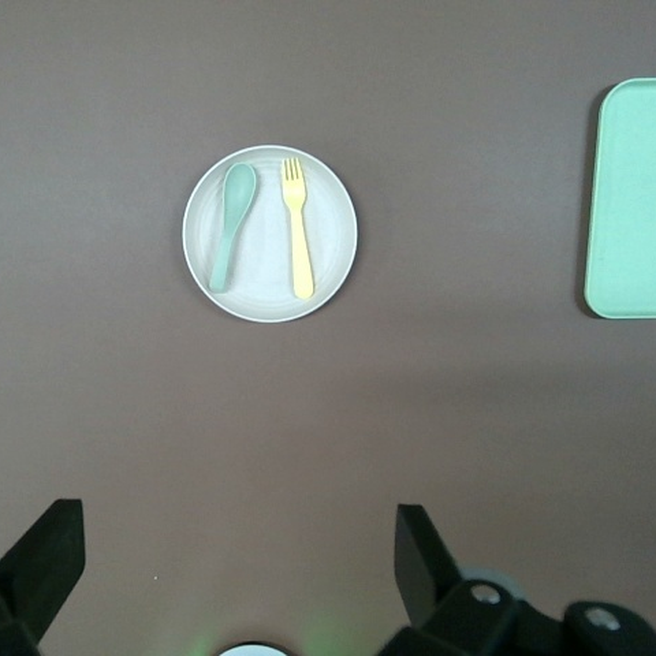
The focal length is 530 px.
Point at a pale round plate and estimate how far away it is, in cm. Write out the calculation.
Position in the image: (263, 260)
Edges: (269, 145), (269, 323)
Size in pixels = 323 - 145 = 178 px
Physical size ~ 20.4 cm
Depth = focal length * physical size / size in pixels = 530 * 20.4 / 178 = 60.7 cm
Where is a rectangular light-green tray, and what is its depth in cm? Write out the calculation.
Position in the image: (652, 193)
Edges: (645, 78), (645, 317)
Size in pixels = 317 - 78 = 239 px
Physical size ~ 26.8 cm
Depth = focal length * physical size / size in pixels = 530 * 26.8 / 239 = 59.4 cm
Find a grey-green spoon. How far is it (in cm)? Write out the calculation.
Position in the image: (227, 226)
Edges: (223, 291), (243, 163)
Size in pixels = sqrt((243 - 223)**2 + (291 - 163)**2) = 130 px
Physical size ~ 14.9 cm
Depth = focal length * physical size / size in pixels = 530 * 14.9 / 130 = 60.7 cm
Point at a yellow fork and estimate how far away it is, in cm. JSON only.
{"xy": [297, 234], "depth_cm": 61.3}
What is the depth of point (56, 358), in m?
0.654
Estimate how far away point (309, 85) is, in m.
0.597
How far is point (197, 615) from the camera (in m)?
0.704
